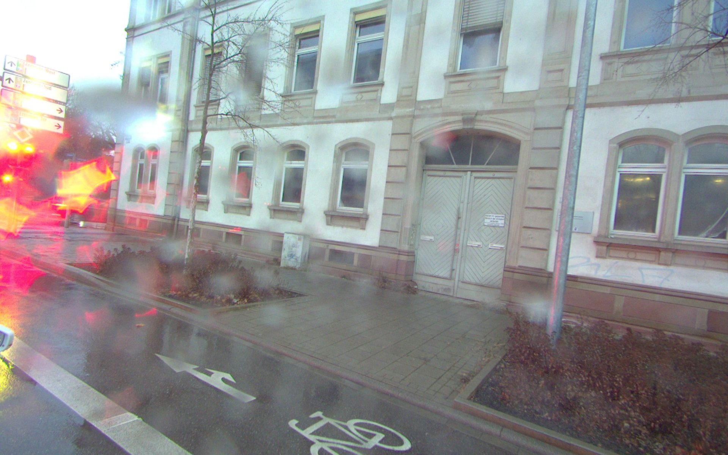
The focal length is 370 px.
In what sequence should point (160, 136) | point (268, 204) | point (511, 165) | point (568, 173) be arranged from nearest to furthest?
point (568, 173), point (511, 165), point (268, 204), point (160, 136)

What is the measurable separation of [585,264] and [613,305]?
2.95ft

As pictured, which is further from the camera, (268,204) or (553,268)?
(268,204)

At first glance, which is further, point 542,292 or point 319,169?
point 319,169

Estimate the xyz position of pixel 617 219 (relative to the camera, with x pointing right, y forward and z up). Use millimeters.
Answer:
(5168, 7684, 362)

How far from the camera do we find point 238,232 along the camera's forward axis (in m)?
13.3

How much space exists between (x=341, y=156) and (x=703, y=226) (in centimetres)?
853

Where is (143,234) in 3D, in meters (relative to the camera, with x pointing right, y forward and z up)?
(-9.64, 16.20, 0.14)

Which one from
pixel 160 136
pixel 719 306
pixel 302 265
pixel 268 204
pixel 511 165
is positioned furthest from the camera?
pixel 160 136

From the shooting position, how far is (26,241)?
37.9ft

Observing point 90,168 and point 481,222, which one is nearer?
point 481,222

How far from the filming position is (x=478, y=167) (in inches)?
372

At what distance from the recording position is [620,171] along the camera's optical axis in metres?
7.66

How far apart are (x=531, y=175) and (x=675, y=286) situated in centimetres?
332

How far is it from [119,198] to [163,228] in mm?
4207

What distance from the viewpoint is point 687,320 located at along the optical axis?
6.84m

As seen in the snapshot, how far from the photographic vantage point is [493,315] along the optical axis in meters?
7.85

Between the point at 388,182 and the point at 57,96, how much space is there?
1309 cm

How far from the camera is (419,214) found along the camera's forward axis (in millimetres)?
10235

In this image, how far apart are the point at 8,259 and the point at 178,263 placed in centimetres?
476

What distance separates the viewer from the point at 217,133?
14.2m

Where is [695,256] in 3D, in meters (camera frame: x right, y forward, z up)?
(6.04, 6.85, -0.34)

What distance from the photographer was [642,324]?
717 cm
